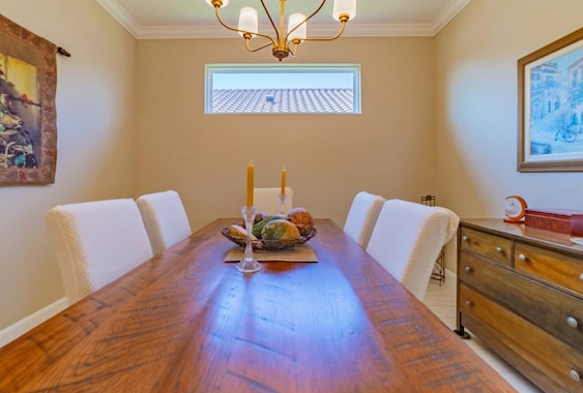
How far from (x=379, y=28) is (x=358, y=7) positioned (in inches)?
17.9

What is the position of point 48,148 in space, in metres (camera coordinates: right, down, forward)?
(-1.66, -0.33, 1.95)

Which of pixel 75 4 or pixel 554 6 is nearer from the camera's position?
pixel 554 6

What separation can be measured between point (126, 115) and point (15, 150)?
1.33m

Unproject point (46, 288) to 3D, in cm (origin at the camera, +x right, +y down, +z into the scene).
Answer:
(-174, 65, 206)

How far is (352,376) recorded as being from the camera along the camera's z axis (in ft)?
1.52

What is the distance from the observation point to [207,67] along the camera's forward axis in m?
3.12

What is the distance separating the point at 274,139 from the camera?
3.11 meters

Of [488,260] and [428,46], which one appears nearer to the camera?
[488,260]

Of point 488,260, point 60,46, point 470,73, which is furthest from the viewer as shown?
point 470,73

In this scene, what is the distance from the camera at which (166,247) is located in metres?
1.46

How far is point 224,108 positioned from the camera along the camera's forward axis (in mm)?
3160

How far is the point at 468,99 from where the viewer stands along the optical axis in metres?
2.59

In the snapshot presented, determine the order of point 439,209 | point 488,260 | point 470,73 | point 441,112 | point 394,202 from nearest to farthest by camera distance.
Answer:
point 439,209 → point 394,202 → point 488,260 → point 470,73 → point 441,112

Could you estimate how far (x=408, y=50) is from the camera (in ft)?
10.2

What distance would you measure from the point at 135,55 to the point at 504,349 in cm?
386

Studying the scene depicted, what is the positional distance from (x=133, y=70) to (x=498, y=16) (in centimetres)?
330

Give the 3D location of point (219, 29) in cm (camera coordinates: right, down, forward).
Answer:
(-76, -174, 299)

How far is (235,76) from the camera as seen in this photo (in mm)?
3188

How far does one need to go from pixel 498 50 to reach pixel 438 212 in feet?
6.62

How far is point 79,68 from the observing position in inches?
88.2

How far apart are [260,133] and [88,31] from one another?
1.69m
